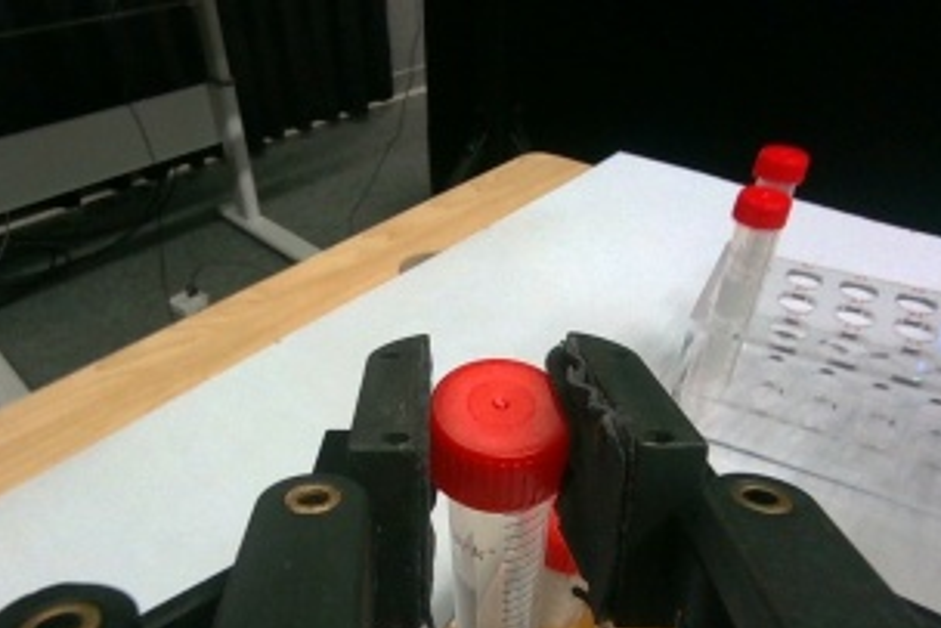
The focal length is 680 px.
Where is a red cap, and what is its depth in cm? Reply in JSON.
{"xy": [499, 440], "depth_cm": 8.5}
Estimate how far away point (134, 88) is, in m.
1.892
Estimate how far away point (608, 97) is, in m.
1.282
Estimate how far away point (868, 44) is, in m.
0.866
